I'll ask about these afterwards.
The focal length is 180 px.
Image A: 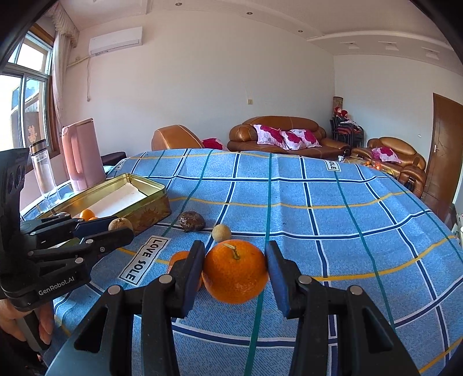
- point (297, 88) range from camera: 9.4 ft
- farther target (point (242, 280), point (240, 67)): point (240, 67)
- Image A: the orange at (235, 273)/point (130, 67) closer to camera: the orange at (235, 273)
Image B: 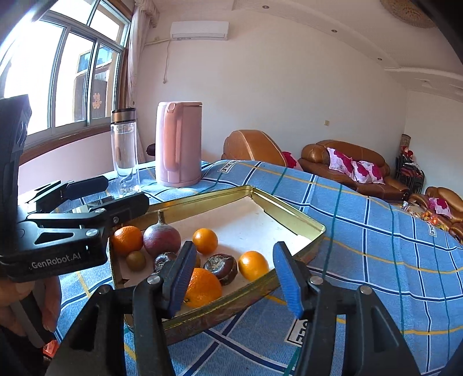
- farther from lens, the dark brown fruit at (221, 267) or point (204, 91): point (204, 91)
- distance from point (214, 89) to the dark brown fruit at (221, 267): 8.1 ft
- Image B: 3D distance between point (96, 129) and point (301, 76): 8.9 ft
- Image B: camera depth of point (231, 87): 6.9 ft
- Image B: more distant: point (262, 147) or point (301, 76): point (301, 76)
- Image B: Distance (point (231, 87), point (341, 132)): 6.4 ft
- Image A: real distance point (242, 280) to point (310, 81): 13.5 ft
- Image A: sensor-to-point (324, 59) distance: 9.2 ft
